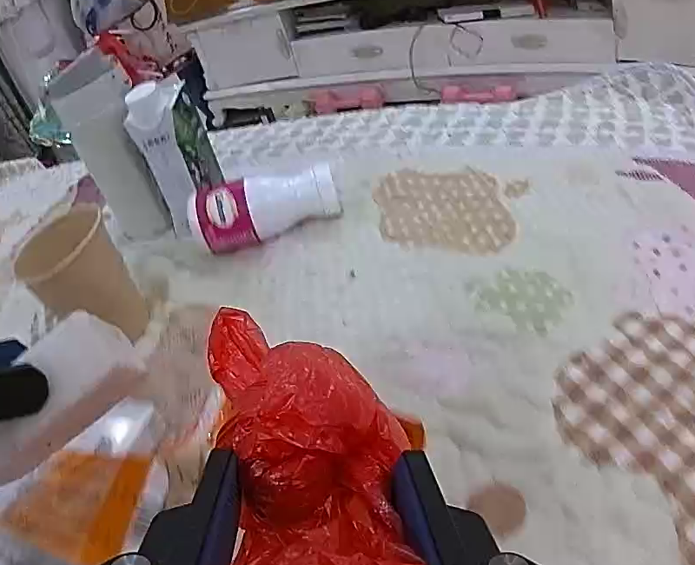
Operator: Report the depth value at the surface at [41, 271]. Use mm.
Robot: 322
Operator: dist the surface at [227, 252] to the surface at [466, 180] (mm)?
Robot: 191
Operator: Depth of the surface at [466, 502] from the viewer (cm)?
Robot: 21.0
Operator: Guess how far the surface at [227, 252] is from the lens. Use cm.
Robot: 40.1
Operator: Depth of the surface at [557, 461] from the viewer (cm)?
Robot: 21.4
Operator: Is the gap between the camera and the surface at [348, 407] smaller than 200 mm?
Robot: Yes
